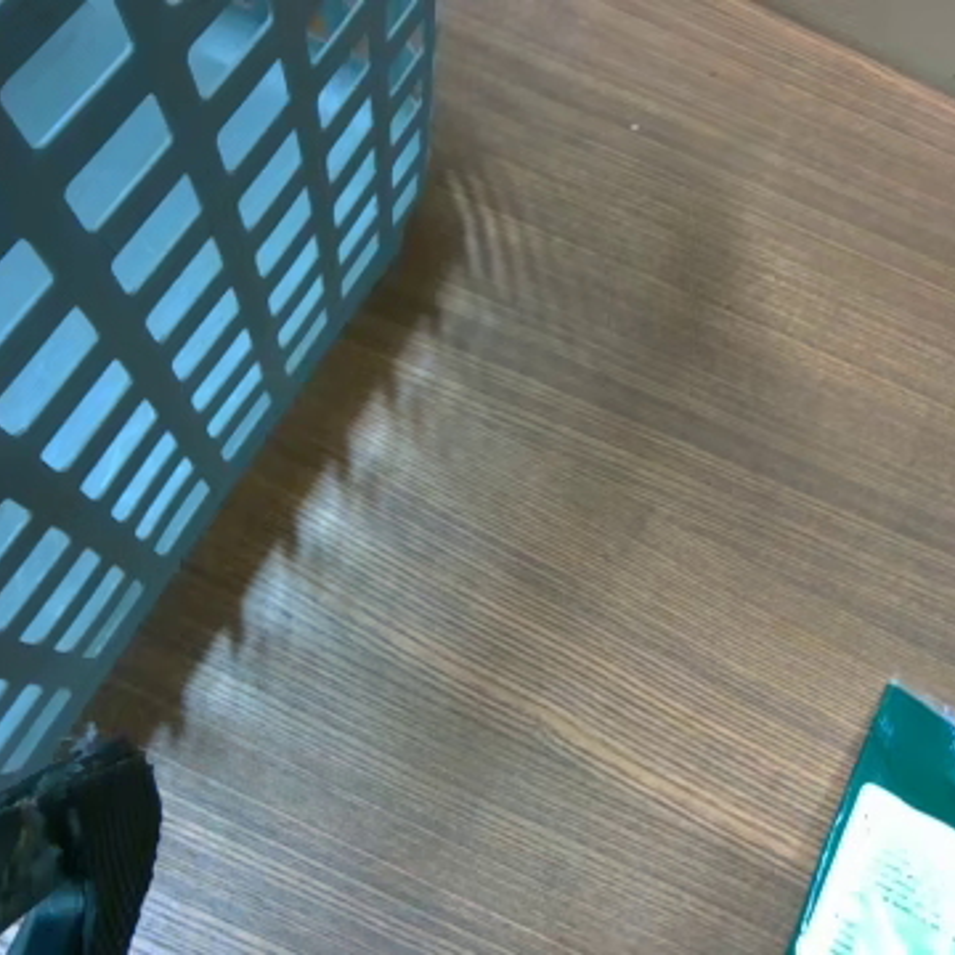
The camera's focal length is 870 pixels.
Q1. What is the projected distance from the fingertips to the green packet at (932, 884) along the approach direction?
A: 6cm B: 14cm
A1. B: 14cm

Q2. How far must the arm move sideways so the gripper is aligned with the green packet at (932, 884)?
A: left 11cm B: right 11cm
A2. B: right 11cm

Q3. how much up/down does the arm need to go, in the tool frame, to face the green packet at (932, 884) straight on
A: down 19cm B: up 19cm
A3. A: down 19cm

